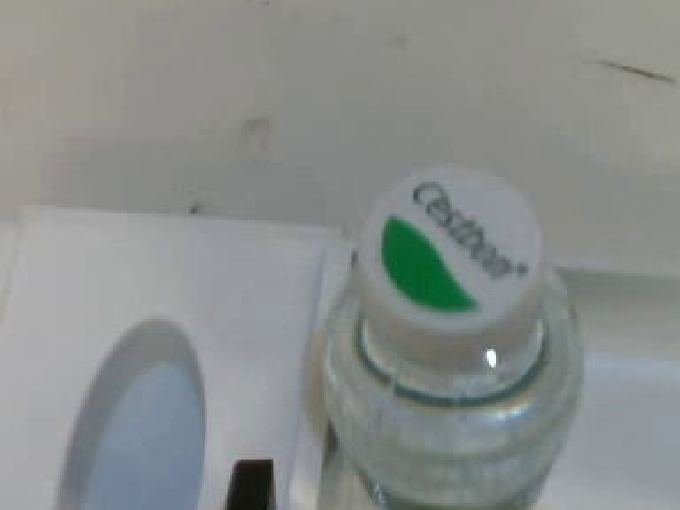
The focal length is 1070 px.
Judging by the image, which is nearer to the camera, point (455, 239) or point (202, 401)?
point (455, 239)

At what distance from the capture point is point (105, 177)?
42.0 centimetres

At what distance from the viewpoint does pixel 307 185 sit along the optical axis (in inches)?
16.08

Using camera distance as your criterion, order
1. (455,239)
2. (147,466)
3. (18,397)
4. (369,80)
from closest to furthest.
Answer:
(455,239) < (18,397) < (147,466) < (369,80)

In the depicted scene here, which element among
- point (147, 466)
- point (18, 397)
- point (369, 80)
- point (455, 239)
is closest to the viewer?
point (455, 239)

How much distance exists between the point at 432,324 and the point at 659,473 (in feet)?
0.65

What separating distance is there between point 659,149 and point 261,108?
0.495 feet

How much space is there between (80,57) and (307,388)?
0.702ft

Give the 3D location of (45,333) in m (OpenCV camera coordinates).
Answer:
(-0.086, 0.023, 0.310)

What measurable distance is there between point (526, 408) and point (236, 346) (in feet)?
0.35

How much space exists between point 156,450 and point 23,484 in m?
0.08

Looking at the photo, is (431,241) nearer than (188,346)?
Yes

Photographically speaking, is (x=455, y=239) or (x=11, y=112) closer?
(x=455, y=239)

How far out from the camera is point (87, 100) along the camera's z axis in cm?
43.6

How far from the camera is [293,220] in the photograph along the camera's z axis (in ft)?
1.32

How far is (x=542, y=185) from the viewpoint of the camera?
1.301ft

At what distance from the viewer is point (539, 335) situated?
0.685 feet

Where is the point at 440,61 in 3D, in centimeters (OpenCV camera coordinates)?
(3.9, -7.5, 42.2)

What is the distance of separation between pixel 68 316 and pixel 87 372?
0.02 m

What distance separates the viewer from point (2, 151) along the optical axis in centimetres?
43.1

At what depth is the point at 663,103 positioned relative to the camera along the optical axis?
0.40 m

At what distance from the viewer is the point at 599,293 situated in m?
0.31

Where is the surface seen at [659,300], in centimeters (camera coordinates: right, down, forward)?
(9.2, 1.3, 31.1)
